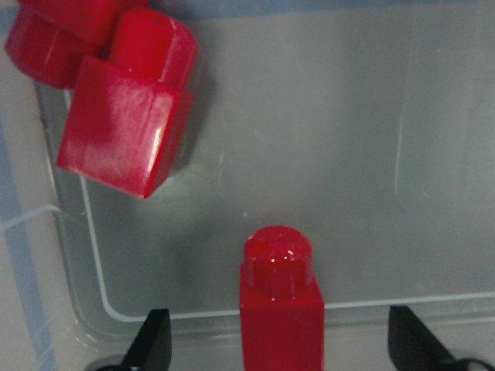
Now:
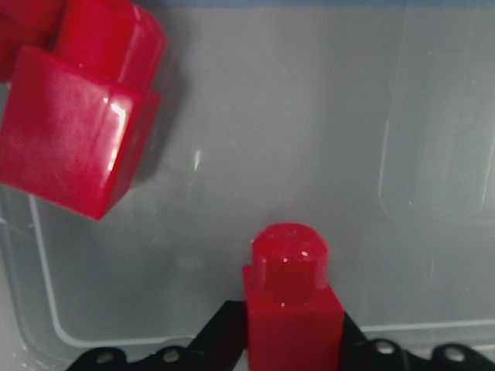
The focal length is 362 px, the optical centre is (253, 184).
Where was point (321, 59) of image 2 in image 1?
[335, 56]
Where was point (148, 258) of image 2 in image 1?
[184, 241]
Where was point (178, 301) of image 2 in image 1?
[210, 280]
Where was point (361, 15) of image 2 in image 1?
[370, 16]
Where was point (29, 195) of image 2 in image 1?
[82, 186]
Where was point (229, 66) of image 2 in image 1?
[252, 67]
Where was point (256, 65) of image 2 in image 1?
[276, 64]
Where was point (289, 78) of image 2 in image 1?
[306, 75]
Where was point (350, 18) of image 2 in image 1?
[360, 18]
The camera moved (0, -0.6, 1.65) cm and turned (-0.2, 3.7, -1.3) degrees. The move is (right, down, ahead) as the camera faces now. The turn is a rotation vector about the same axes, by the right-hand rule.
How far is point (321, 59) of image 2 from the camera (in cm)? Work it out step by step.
Match in image 1: (335, 56)
Lens distortion: small
Without the rotation = (335, 56) rotated by (0.2, -3.7, 1.3) degrees = (314, 58)
Shift in x = 314 - 321 = -7 px, too small to triangulate
Estimated depth ≈ 13.3 cm
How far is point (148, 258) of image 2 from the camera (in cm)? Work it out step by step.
Match in image 1: (184, 241)
Lens distortion: small
Without the rotation = (184, 241) rotated by (0.2, -3.7, 1.3) degrees = (158, 239)
Shift in y = 239 - 258 = -19 px
Pixels from centre = 239 - 184 = 55 px
Depth = (focal length × move down - pixels from centre × move ahead) / shift = (362 × (-0.6) - 55 × 1.65) / (-19) = (-217.2 - 90.75) / (-19) = -307.95 / (-19) = 16.2 cm
